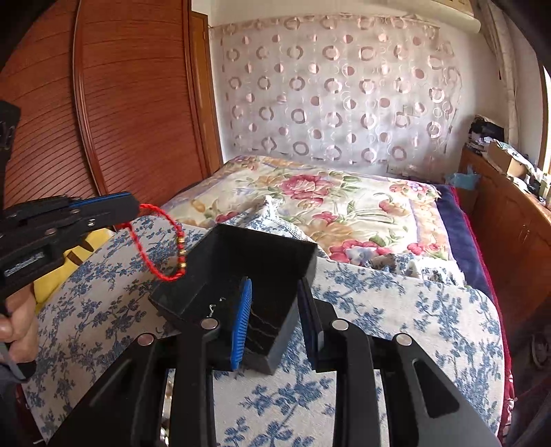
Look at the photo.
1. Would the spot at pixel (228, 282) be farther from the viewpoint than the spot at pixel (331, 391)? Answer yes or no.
Yes.
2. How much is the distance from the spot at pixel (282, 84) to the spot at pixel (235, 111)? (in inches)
22.7 inches.
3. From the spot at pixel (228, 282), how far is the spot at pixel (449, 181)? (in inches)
66.7 inches.
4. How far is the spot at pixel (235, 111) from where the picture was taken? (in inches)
75.1 inches.
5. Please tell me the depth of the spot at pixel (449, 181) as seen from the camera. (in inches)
45.3 inches.
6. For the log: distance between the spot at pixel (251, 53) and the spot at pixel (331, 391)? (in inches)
89.6 inches.
